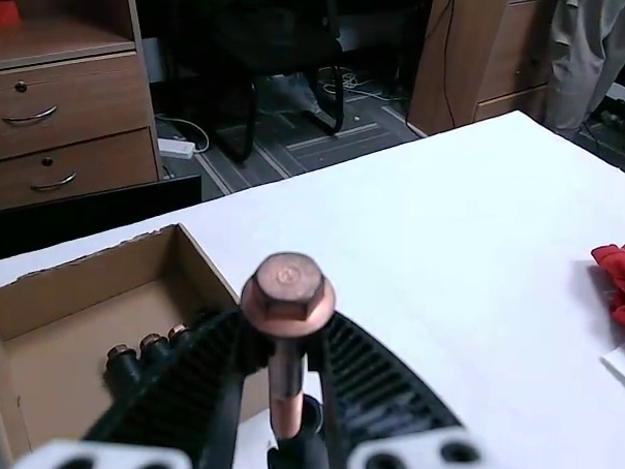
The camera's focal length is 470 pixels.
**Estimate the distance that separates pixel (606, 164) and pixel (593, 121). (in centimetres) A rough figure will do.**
approx 138 centimetres

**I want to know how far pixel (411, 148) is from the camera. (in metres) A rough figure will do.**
Pixel (411, 148) sits about 0.53 metres away.

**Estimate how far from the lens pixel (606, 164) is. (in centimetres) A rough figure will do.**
Around 55 centimetres.

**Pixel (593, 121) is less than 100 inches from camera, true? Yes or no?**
Yes

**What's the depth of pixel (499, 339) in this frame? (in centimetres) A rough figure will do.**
Depth: 36 centimetres.

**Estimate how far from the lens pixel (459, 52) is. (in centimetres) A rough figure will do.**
Roughly 135 centimetres.

